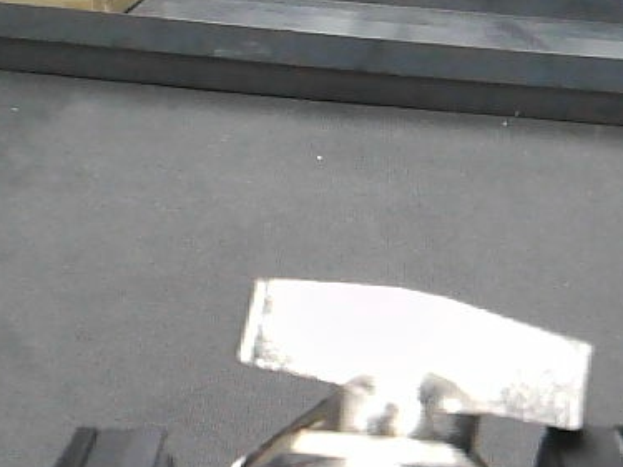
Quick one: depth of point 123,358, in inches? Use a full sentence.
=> From the viewpoint of this photo, point 123,358 is 23.1 inches away.
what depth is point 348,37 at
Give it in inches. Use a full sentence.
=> Point 348,37 lies at roughly 33.6 inches from the camera.
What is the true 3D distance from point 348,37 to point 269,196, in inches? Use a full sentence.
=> In the real scene, point 348,37 and point 269,196 are separated by 8.2 inches, point to point.
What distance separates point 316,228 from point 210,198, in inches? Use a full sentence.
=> Point 316,228 and point 210,198 sit about 4.1 inches from each other.
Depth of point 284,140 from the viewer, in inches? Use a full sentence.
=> Point 284,140 is at a depth of 32.8 inches.
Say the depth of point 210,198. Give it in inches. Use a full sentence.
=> The camera sees point 210,198 at a depth of 29.4 inches.
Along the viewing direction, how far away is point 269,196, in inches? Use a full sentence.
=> The photo places point 269,196 at a depth of 29.7 inches.
